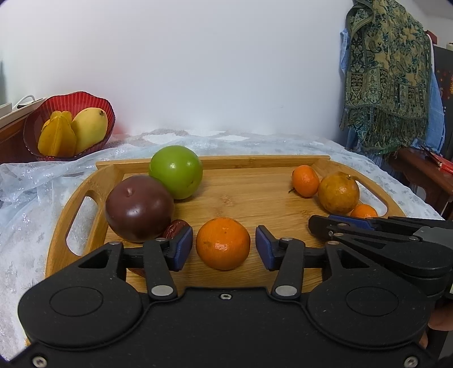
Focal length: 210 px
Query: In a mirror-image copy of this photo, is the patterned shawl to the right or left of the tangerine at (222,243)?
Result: left
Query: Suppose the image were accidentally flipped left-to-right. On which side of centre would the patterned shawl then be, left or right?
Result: left
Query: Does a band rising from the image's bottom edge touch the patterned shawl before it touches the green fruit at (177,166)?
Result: no
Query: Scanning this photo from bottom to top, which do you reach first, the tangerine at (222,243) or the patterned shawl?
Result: the tangerine
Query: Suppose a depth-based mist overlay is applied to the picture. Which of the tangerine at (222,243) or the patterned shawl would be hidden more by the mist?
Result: the patterned shawl
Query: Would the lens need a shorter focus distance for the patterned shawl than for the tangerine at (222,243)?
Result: no
